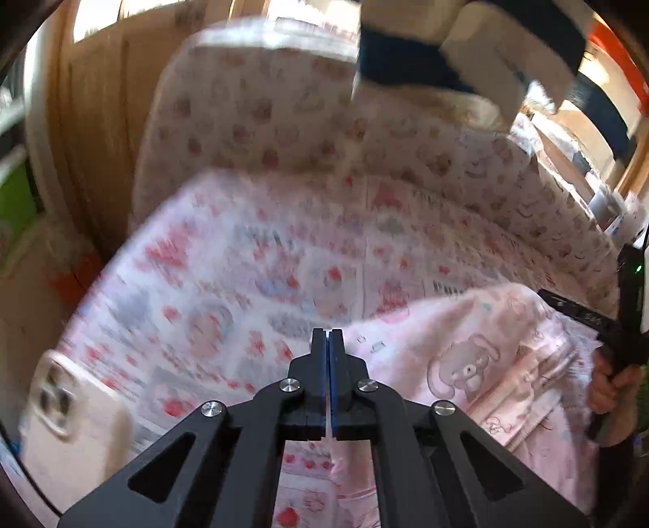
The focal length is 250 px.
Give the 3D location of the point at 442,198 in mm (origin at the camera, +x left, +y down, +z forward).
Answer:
(-167, -103, 312)

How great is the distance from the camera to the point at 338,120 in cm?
26.3

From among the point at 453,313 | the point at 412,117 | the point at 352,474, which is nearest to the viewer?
the point at 352,474

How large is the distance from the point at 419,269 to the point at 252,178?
190 millimetres

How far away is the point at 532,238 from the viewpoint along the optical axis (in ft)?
1.06

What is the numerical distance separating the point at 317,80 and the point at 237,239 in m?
0.21

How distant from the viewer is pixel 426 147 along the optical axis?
10.66 inches

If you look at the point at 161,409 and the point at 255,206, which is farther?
the point at 255,206

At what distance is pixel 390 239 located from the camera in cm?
22.4

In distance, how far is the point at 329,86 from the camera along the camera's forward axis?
0.764 feet

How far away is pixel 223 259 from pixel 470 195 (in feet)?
1.09

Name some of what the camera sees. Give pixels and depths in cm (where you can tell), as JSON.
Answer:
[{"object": "printed bedsheet", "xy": [243, 284], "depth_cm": 15.7}, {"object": "pale case", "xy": [69, 410]}]

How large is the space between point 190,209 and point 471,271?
0.27m

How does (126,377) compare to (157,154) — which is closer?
(126,377)

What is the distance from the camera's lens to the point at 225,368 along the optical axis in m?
0.12

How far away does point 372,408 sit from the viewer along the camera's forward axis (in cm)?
6.6

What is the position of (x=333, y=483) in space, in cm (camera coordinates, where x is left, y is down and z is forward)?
(-0.5, 10.7, 9.1)

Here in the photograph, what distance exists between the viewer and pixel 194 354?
119 mm
